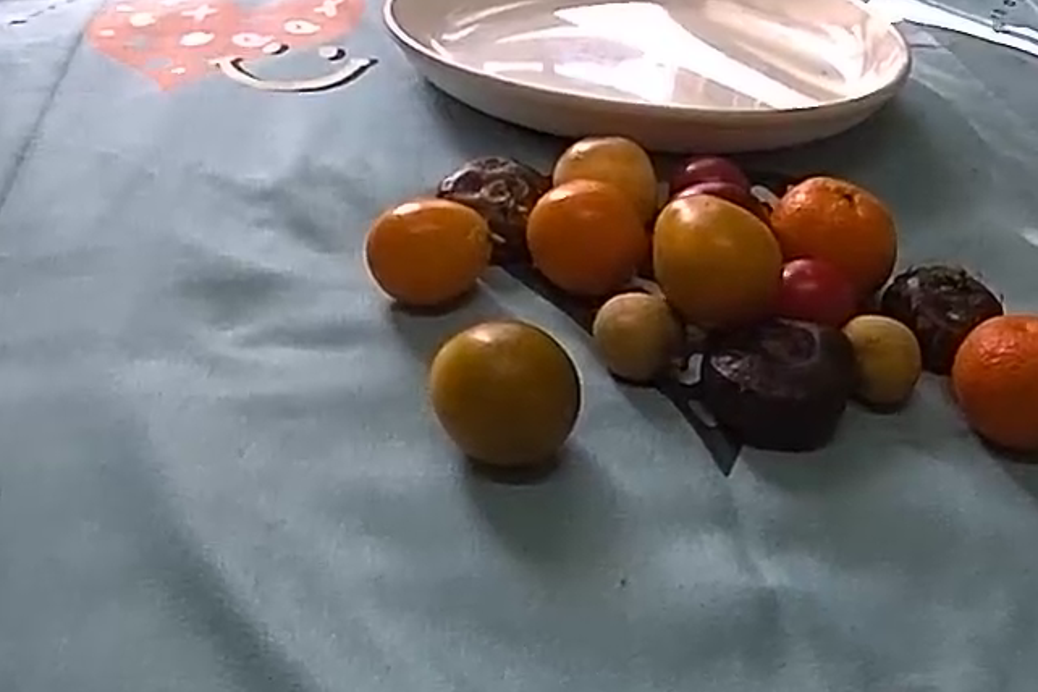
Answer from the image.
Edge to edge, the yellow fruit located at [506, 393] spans 4 cm.
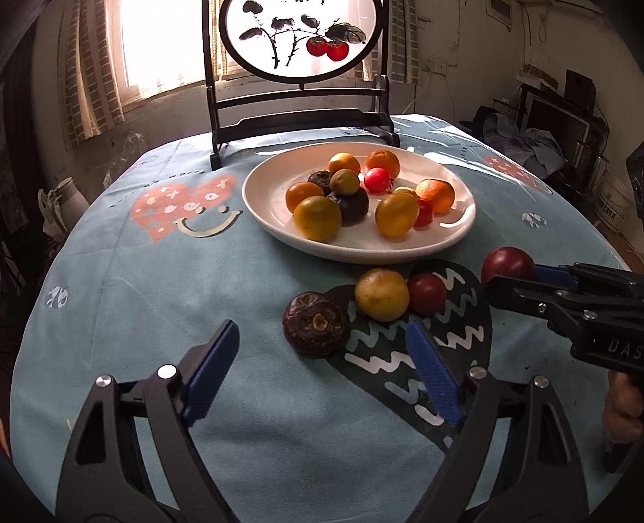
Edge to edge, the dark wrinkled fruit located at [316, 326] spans 4 cm.
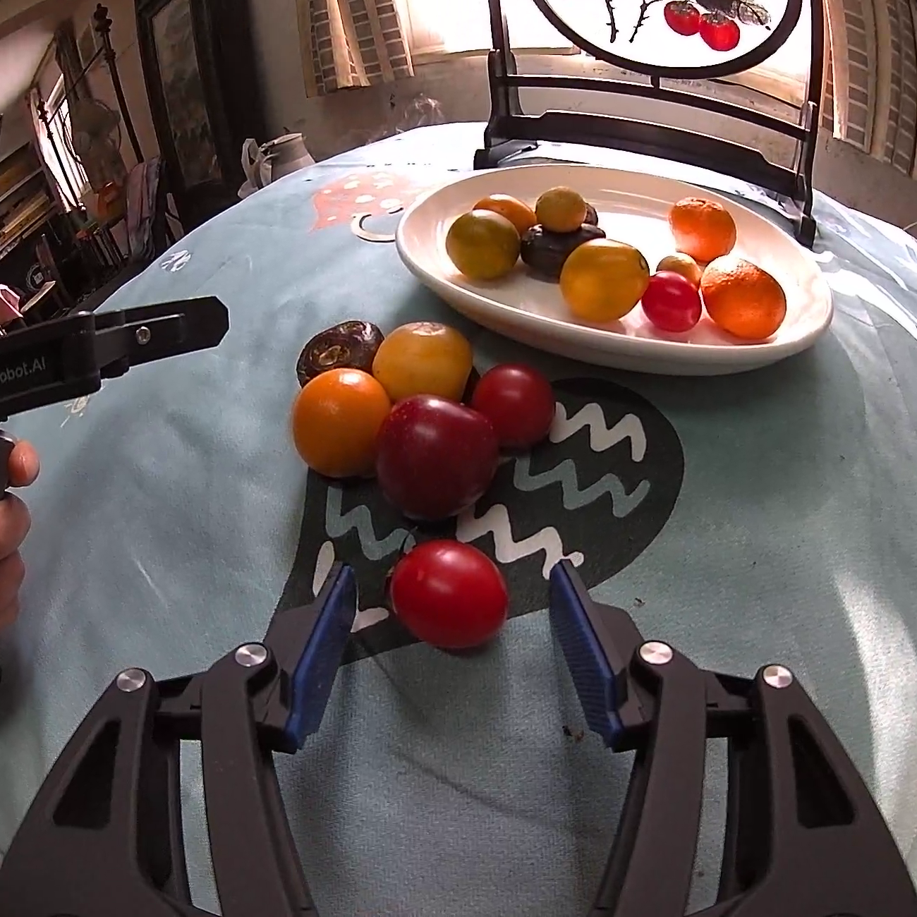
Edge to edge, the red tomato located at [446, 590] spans 3 cm.
